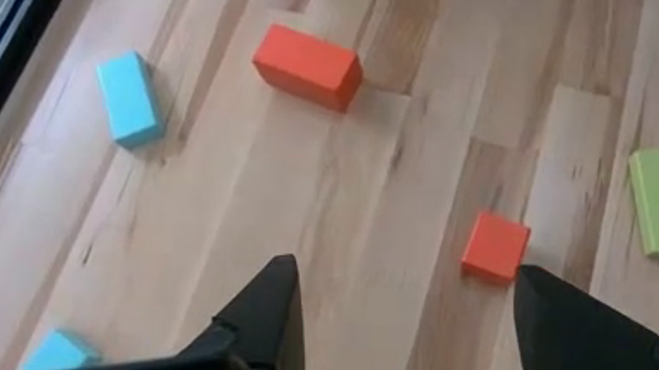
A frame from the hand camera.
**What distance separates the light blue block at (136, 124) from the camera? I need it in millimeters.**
354 millimeters.

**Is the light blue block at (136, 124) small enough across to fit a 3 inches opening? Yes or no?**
yes

